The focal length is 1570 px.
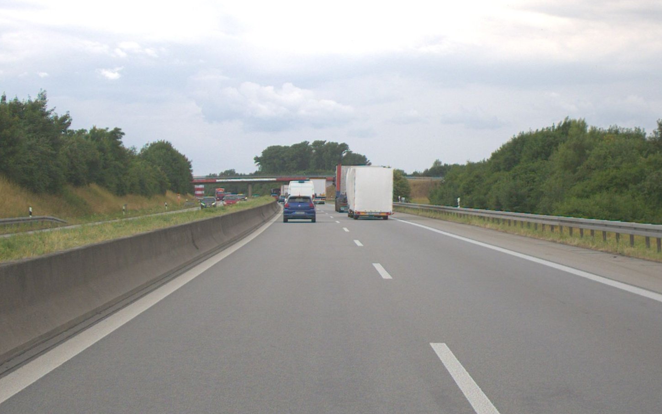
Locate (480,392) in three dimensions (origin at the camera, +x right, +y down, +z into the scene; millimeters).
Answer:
(1148, 1410, 11982)

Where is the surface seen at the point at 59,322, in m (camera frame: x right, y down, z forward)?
(-2.83, 1.20, 16.31)

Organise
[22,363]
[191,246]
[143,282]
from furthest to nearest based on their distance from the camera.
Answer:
[191,246]
[143,282]
[22,363]

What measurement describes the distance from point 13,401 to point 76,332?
17.1 ft

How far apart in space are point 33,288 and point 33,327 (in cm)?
65

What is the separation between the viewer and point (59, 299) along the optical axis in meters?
16.9

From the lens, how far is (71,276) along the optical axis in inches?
707

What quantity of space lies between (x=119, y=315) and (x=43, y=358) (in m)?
4.96

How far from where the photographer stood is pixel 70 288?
1778cm

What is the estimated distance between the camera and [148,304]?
68.9 ft

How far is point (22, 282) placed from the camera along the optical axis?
49.7 ft

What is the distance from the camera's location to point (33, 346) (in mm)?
14612

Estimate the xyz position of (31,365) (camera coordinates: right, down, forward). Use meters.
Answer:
(-2.63, 1.38, 13.75)

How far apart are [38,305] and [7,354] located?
237cm

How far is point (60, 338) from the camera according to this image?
16.1 meters

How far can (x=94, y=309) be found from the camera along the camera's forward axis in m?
18.3

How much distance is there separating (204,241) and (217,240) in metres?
3.25

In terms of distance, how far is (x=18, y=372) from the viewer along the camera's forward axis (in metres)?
13.3

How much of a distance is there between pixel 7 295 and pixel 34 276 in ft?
4.43

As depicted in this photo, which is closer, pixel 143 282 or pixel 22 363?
pixel 22 363

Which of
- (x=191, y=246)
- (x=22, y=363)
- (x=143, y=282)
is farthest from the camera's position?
(x=191, y=246)
